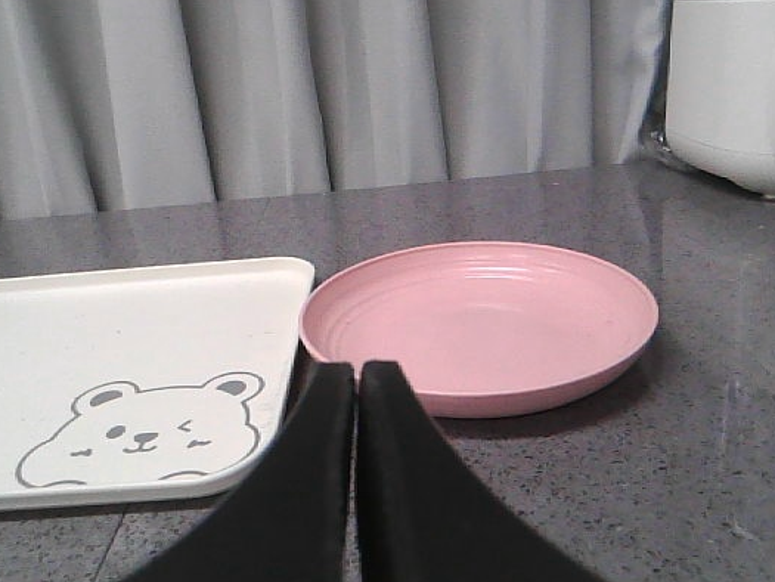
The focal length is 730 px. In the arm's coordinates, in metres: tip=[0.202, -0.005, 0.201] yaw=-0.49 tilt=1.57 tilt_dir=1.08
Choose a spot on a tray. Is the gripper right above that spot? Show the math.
Tray: at (80, 374)
Spot straight below the gripper: below the picture
Error right in the picture ≈ -0.179 m
Error up in the picture ≈ 0.275 m
Picture right, in the arm's axes = (cos(yaw), sin(yaw)) = (cos(-0.49), sin(-0.49)) = (0.882, -0.471)
Picture up, in the arm's axes = (-sin(yaw), cos(yaw)) = (0.471, 0.882)
Move = error right * picture right + error up * picture up = -0.179 * (0.882, -0.471) + 0.275 * (0.471, 0.882) = (-0.028, 0.327) m
Target = tip + move = (0.202, -0.005) + (-0.028, 0.327) = (0.174, 0.322) m
Length of the move = sqrt((-0.028)^2 + 0.327^2) = 0.328 m
Lined up (within 0.02 m)? 0.328 >= 0.02, so no
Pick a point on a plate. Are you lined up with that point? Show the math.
Plate: at (484, 322)
Spot straight below the gripper: below the picture
Error right in the picture ≈ 0.063 m
Error up in the picture ≈ 0.291 m
Picture right, in the arm's axes = (cos(yaw), sin(yaw)) = (cos(-0.49), sin(-0.49)) = (0.882, -0.471)
Picture up, in the arm's axes = (-sin(yaw), cos(yaw)) = (0.471, 0.882)
Move = error right * picture right + error up * picture up = 0.063 * (0.882, -0.471) + 0.291 * (0.471, 0.882) = (0.193, 0.227) m
Target = tip + move = (0.202, -0.005) + (0.193, 0.227) = (0.395, 0.222) m
Length of the move = sqrt(0.193^2 + 0.227^2) = 0.298 m
Lined up (within 0.02 m)? 0.298 >= 0.02, so no
